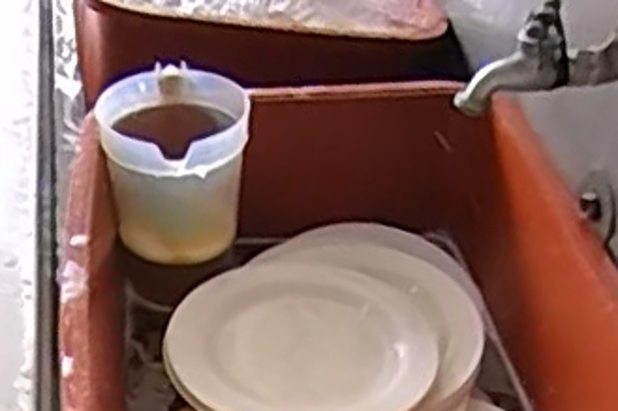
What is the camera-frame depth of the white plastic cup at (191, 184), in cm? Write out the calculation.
Edge pixels: (171, 64), (171, 265)
Actual span across the line of sight ≈ 19.7 cm
Span in the image = 265 − 64 = 201 px
Focal length ≈ 1050 px
Depth = focal length × actual span / span in the image = 1050 × 19.7 / 201 = 102.9 cm
